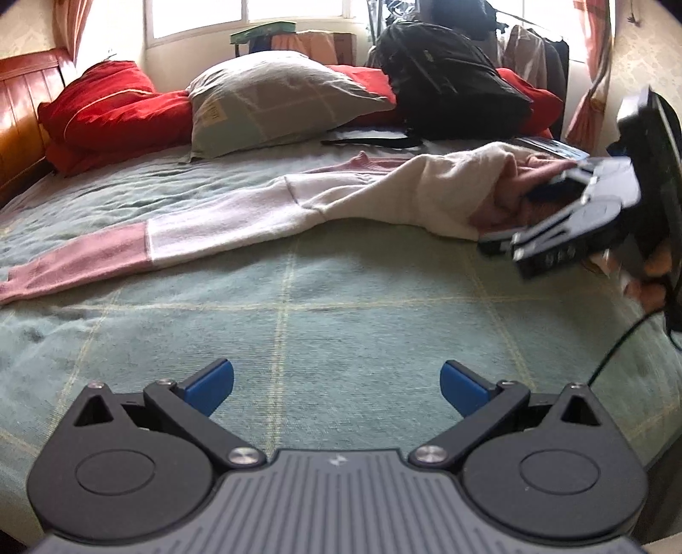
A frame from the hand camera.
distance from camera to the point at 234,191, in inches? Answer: That's 15.0 inches.
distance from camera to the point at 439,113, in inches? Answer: That's 23.1 inches.
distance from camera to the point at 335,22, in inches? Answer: That's 70.2 inches.
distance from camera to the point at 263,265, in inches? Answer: That's 10.6 inches.
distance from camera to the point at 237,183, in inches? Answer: That's 17.4 inches.
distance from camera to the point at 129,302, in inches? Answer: That's 9.0 inches.
